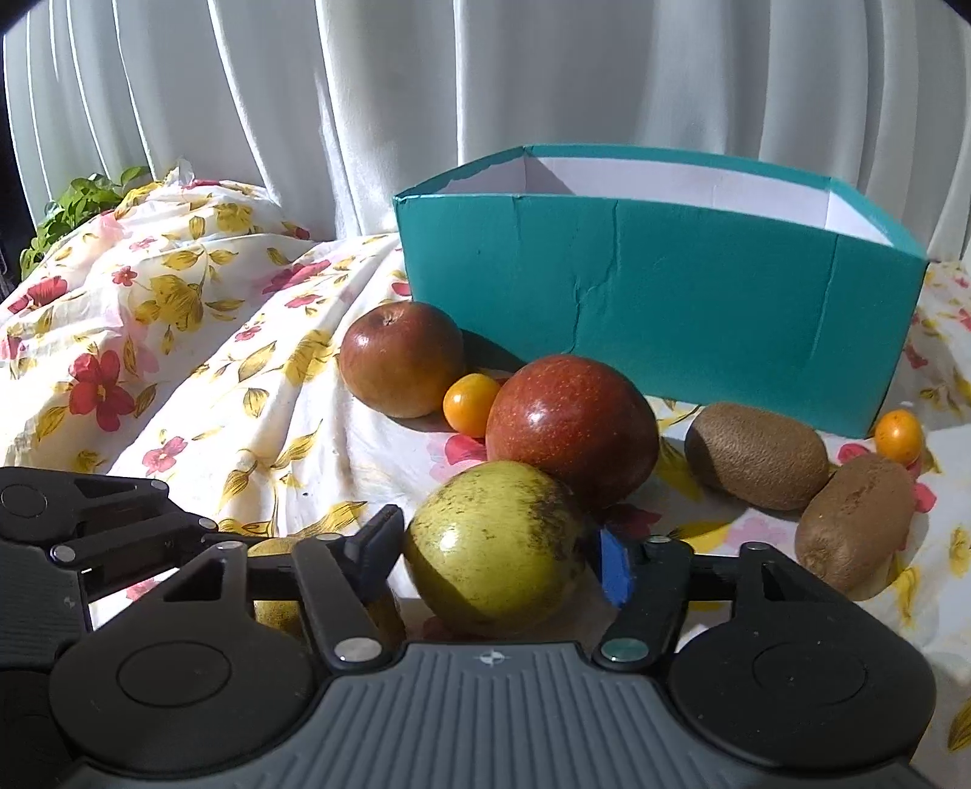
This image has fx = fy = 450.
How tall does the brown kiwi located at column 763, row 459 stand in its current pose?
Its top is 35 millimetres up.

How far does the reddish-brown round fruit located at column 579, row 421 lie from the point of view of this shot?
It's roughly 150 millimetres from the lens.

